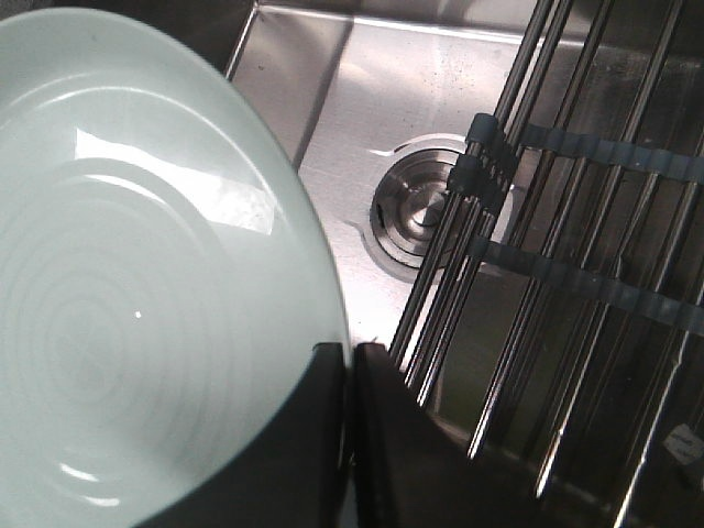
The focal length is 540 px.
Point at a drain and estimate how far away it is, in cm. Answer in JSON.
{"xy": [409, 197], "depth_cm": 49.7}
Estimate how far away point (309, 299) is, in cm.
12.4
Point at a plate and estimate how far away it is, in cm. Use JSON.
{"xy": [169, 288], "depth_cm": 13.8}
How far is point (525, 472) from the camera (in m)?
0.409
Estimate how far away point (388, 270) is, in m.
0.490
